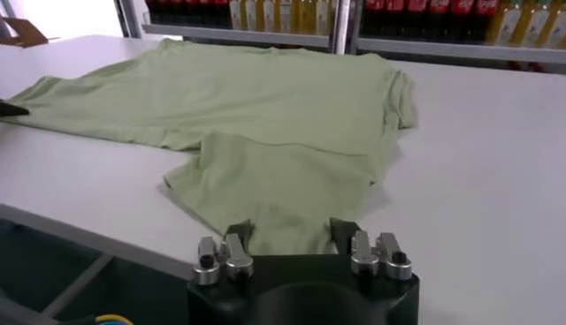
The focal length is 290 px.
what is distance of the shirt located at <231, 98> to the camera
(Unit: mm)
Answer:
454 millimeters
What's the z-distance of pixel <508, 146> from the camera in mm?
Answer:
358 millimeters
Pixel <490, 51> — depth in mm?
Answer:
992 millimeters
Pixel <409, 70> is how far from the shirt located at <231, 98> in mm?
Answer:
365 millimeters
